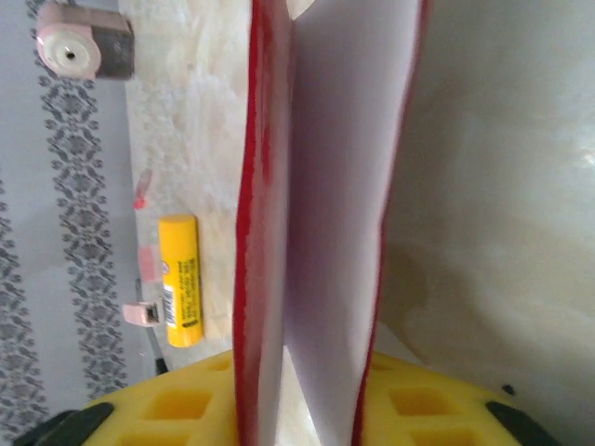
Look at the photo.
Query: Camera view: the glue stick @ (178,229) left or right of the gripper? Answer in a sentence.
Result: Relative to my fingers, the glue stick is on my left.
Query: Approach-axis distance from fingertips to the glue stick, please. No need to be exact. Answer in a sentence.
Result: The approach depth from the fingertips to the glue stick is about 6 inches.
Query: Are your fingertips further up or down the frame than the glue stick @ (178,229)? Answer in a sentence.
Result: The fingertips are further down in the frame.
